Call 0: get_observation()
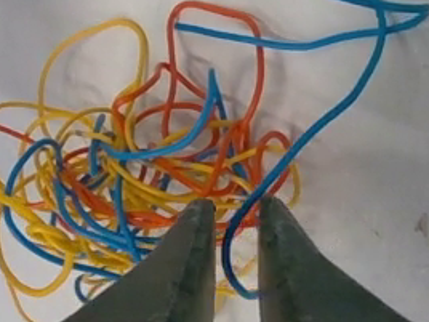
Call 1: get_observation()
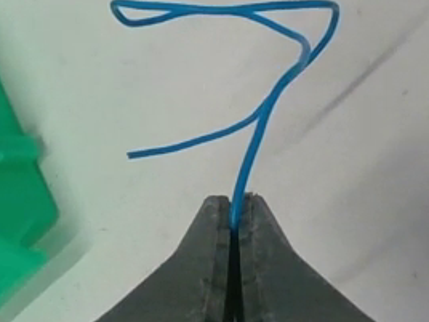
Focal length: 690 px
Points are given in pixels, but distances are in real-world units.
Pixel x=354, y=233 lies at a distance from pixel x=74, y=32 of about 0.159 metres.
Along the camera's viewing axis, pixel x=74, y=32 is 0.310 metres out.
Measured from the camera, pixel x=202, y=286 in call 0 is 0.102 metres away.
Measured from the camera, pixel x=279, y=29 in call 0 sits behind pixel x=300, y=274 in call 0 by 0.085 metres.
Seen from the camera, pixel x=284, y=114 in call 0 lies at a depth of 0.187 metres.
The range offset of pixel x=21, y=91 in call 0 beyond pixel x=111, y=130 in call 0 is 0.061 metres.
